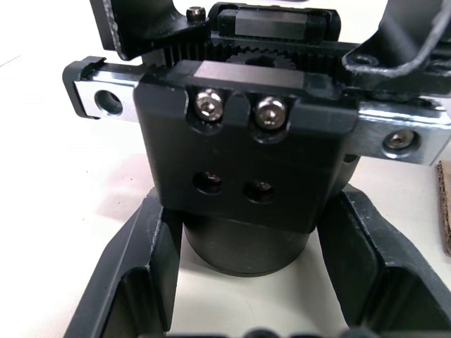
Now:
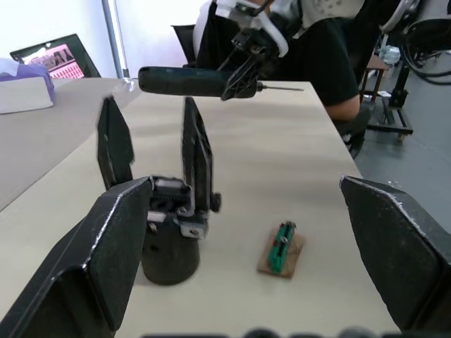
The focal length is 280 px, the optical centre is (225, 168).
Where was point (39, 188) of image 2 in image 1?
out of view
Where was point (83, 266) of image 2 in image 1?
on the gripper
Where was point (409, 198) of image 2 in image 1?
on the gripper
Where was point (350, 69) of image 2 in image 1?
out of view
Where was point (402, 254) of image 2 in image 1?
on the gripper
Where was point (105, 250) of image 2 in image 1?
on the gripper
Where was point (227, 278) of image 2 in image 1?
hidden
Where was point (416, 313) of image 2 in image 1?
on the gripper
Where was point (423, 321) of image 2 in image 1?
on the gripper
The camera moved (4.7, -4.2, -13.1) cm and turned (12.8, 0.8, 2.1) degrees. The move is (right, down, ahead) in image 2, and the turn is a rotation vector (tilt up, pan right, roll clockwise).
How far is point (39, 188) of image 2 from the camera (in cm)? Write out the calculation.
Same point in image 1: out of view, so can't triangulate
Depth ≈ 32.6 cm
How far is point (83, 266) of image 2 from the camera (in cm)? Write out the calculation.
Same point in image 1: it moves with the camera, so can't triangulate
Depth ≈ 5.7 cm
